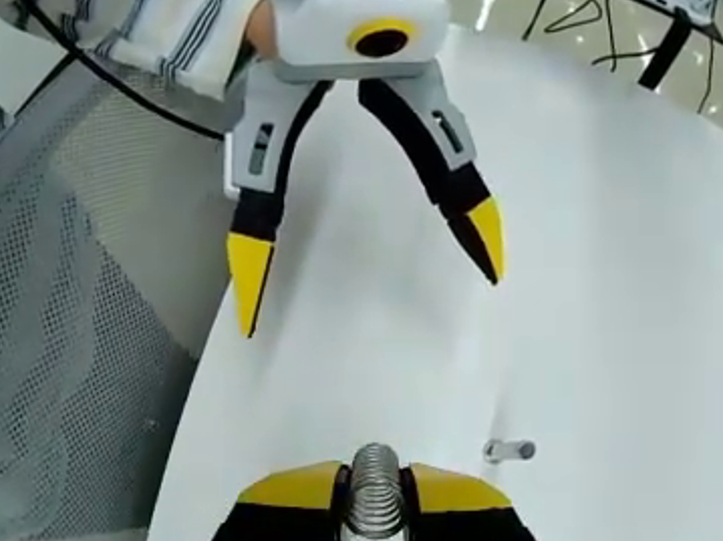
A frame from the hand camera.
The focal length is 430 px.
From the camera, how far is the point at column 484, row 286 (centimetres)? 31.3 cm.
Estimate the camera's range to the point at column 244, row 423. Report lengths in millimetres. 267 mm.
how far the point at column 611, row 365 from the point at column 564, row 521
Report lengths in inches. 5.0 in.
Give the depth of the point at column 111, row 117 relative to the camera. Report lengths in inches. 9.5 in.
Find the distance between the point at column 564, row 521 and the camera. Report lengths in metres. 0.238 m.
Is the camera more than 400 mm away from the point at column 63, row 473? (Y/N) N.
